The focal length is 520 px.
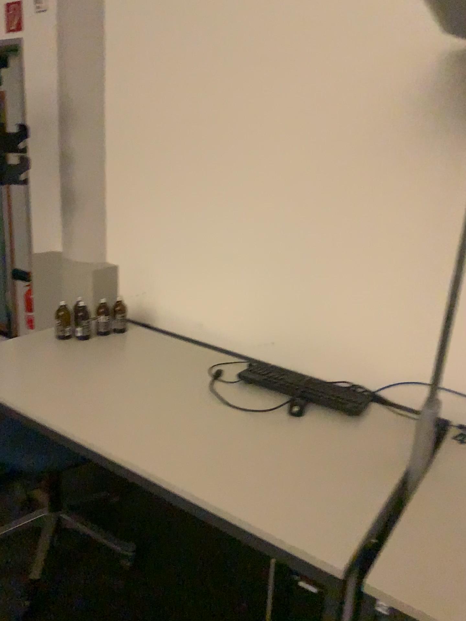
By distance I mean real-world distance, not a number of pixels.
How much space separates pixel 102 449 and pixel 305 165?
3.92ft

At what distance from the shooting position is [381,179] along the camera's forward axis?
174cm

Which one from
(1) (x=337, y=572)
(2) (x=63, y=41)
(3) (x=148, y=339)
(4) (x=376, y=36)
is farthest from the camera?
(2) (x=63, y=41)

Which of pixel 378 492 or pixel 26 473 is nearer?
pixel 378 492

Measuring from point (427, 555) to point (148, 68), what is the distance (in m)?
2.04

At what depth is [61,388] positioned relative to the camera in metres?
1.76

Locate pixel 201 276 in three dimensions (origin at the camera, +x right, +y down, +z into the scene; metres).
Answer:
(-0.13, -0.12, 2.26)

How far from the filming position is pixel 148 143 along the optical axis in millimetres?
2281

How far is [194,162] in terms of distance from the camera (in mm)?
2164

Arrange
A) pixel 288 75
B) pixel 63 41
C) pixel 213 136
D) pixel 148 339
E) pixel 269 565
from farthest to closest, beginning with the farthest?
pixel 63 41, pixel 148 339, pixel 213 136, pixel 288 75, pixel 269 565

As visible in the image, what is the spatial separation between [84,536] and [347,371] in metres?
1.22

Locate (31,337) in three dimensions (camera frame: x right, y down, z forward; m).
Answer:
(-0.88, 0.15, 2.25)

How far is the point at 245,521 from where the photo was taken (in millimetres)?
1188

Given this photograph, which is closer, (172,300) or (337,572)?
(337,572)

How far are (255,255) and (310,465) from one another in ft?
3.11

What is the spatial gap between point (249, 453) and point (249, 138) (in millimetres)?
1193

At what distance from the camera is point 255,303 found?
213 cm

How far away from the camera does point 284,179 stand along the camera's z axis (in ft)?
6.38

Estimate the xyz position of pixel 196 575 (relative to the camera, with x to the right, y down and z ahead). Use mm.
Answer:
(-133, 1018, 1936)

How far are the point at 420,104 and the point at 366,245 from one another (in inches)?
18.8

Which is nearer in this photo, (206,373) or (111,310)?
(206,373)

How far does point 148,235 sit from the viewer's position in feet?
7.84

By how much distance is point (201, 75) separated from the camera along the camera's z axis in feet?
6.75
